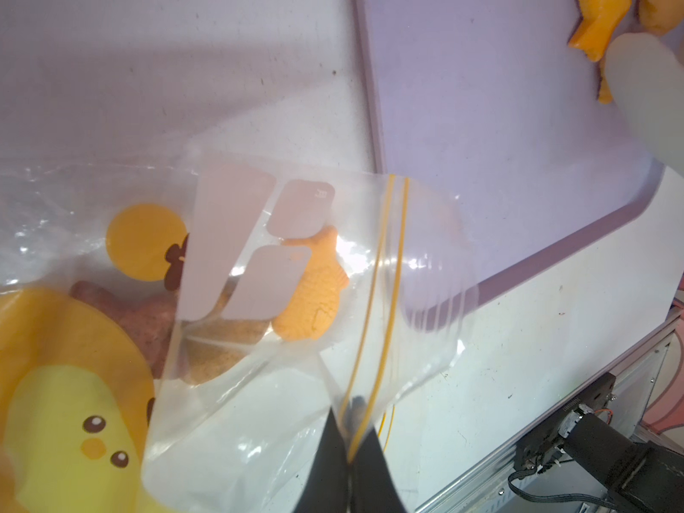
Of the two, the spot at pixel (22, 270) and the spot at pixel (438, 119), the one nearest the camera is the spot at pixel (22, 270).
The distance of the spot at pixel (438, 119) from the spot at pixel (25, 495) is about 23.4 centimetres.
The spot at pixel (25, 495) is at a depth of 10.6 centimetres.
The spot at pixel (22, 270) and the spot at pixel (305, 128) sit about 11.7 centimetres from each other.
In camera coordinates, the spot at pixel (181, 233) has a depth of 11.6 centimetres.
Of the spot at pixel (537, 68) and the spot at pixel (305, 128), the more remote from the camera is the spot at pixel (537, 68).
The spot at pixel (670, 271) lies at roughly 41.8 centimetres from the camera.
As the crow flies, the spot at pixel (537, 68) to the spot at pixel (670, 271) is 45.5 centimetres.
